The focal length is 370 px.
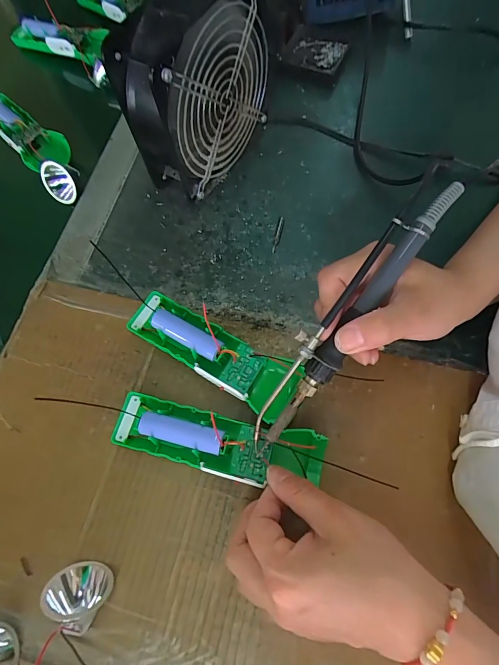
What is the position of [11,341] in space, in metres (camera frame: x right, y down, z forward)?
(-0.208, 0.008, 0.321)

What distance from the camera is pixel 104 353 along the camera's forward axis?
1.043 feet

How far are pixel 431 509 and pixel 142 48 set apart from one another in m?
0.380

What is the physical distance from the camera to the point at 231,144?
362 mm

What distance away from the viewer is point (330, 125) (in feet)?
1.291

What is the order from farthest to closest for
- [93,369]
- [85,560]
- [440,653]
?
1. [93,369]
2. [85,560]
3. [440,653]

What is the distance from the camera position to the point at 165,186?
36.9cm

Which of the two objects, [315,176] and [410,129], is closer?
[315,176]

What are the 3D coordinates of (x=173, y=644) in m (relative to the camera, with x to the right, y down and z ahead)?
(-0.050, 0.208, 0.245)

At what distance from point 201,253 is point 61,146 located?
0.603 ft

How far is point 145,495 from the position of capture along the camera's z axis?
0.916 feet

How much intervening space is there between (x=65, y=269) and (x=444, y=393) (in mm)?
353

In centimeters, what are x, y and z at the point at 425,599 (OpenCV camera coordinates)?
(8.6, 13.1, 18.0)

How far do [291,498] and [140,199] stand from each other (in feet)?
1.018

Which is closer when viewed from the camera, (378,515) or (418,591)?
(418,591)

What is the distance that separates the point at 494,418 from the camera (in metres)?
0.231

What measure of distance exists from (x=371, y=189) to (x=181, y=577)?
1.232 ft

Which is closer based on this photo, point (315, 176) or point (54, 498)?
point (54, 498)

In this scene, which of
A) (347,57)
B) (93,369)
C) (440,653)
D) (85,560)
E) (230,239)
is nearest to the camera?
(440,653)

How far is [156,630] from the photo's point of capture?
24.8 cm

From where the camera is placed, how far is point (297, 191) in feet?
1.244

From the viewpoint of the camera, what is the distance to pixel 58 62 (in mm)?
422

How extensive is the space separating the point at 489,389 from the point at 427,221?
5.09 inches
